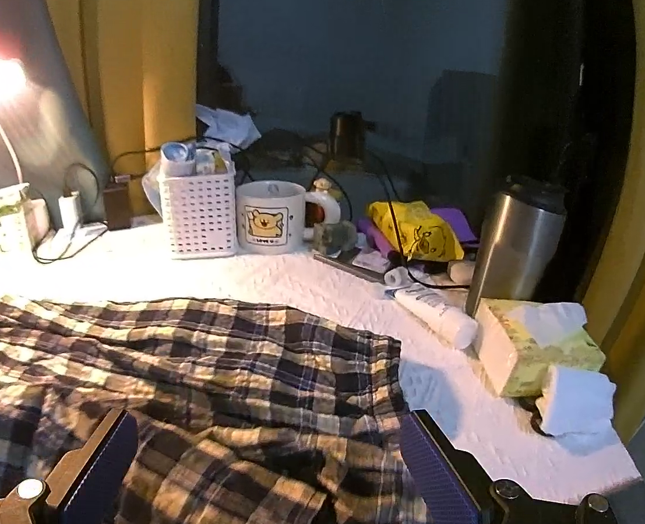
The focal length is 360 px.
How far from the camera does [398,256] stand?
465 mm

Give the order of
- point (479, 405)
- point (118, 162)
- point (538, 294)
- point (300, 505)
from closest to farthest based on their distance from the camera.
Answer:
point (300, 505) < point (479, 405) < point (538, 294) < point (118, 162)

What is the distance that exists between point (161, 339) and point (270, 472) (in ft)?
0.57

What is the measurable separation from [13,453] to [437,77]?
80.7 centimetres

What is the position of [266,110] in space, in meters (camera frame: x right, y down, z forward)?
(-0.082, -0.248, 0.545)

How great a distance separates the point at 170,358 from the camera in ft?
0.89

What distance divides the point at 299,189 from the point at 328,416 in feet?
1.17

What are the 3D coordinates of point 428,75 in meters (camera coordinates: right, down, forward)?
(0.217, -0.368, 0.619)

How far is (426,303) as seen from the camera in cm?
36.4

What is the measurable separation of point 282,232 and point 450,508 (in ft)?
1.41

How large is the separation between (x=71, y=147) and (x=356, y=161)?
47.4cm

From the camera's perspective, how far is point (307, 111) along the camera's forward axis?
1.865 ft

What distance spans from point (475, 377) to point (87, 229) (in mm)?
554

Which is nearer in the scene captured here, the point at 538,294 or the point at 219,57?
the point at 538,294

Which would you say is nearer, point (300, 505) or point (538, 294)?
point (300, 505)

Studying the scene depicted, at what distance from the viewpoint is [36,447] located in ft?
0.45

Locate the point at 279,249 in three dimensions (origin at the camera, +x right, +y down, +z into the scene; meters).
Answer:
(-0.057, -0.018, 0.487)

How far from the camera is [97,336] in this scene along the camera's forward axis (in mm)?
284

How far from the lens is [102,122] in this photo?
429 mm

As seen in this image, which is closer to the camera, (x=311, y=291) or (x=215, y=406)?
(x=215, y=406)

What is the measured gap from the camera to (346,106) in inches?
23.24

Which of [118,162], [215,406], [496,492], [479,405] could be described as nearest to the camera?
[496,492]

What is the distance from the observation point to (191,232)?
17.52 inches
